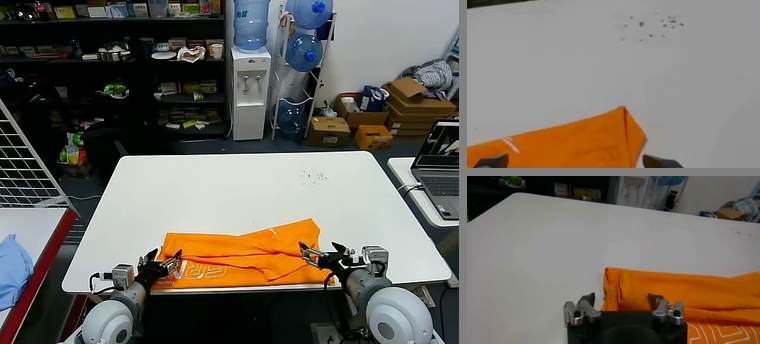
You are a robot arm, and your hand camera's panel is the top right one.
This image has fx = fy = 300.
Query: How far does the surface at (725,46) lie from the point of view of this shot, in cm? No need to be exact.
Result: about 51 cm
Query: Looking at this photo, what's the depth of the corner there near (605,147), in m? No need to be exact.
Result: about 0.37 m
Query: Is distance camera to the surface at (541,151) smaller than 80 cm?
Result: yes
